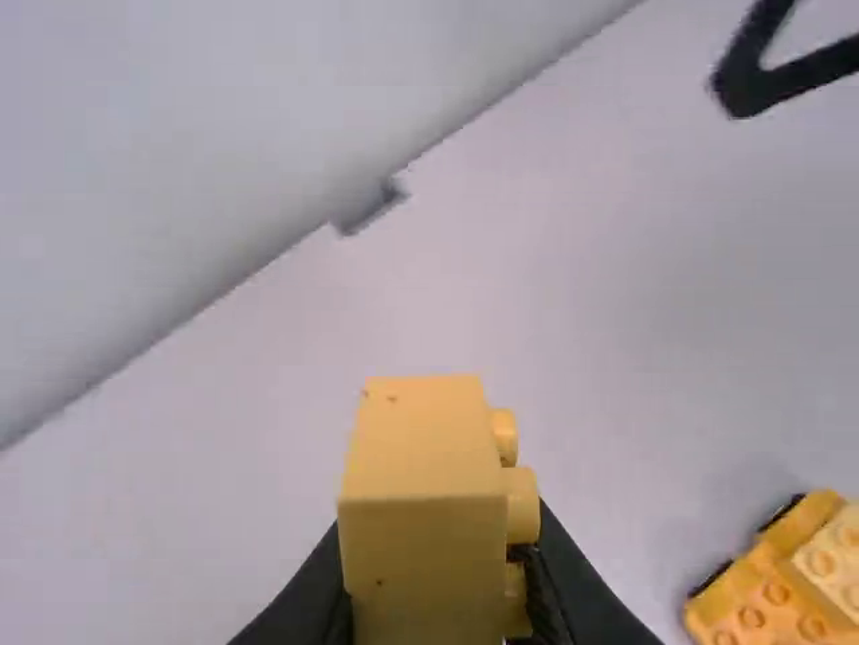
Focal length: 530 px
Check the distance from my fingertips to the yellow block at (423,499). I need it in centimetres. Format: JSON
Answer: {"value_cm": 4.1}
